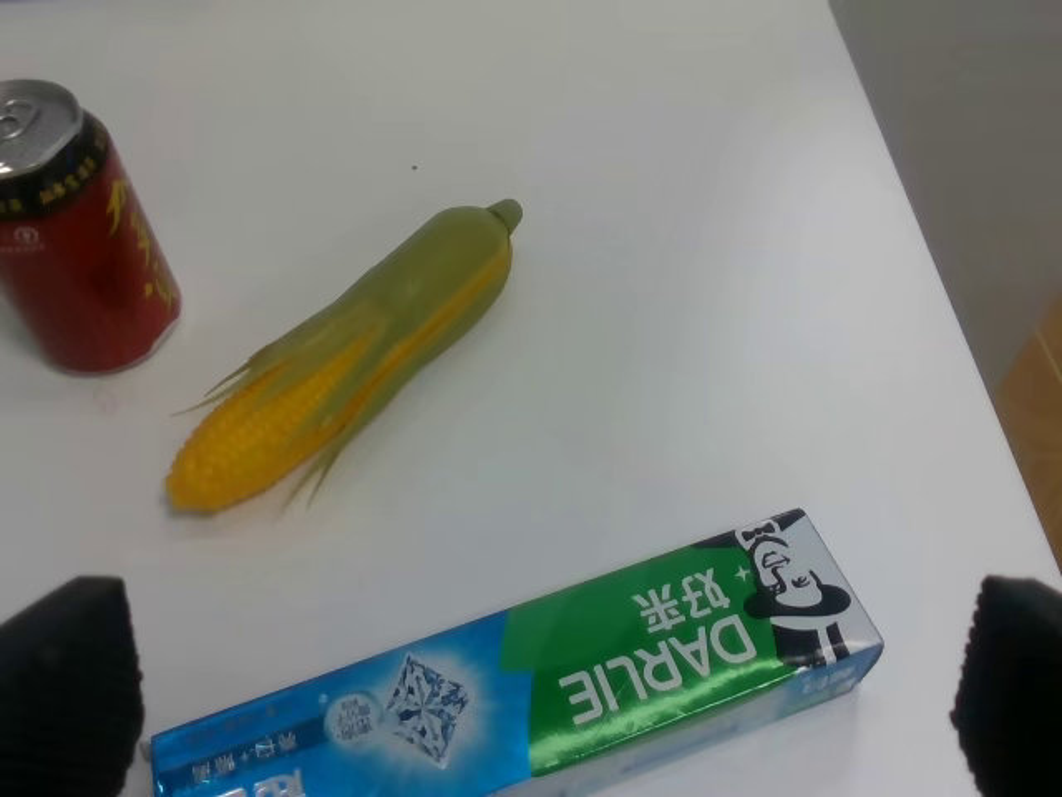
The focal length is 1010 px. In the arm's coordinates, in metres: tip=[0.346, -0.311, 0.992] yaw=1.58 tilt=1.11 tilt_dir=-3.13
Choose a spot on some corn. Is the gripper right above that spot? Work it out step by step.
Corn: at (339, 362)
Spot straight below the gripper: below the picture
Gap right in the picture ≈ -0.075 m
Gap up in the picture ≈ 0.232 m
Picture right, in the arm's axes = (cos(yaw), sin(yaw)) = (cos(1.58), sin(1.58)) = (-0.009, 1.000)
Picture up, in the arm's axes = (-sin(yaw), cos(yaw)) = (-1.000, -0.009)
Move = gap right * picture right + gap up * picture up = -0.075 * (-0.009, 1.000) + 0.232 * (-1.000, -0.009) = (-0.231, -0.077) m
Target = tip + move = (0.346, -0.311) + (-0.231, -0.077) = (0.115, -0.388) m
Length of the move = sqrt((-0.231)^2 + (-0.077)^2) = 0.243 m
Lined up (within 0.02 m)? 0.243 >= 0.02, so no
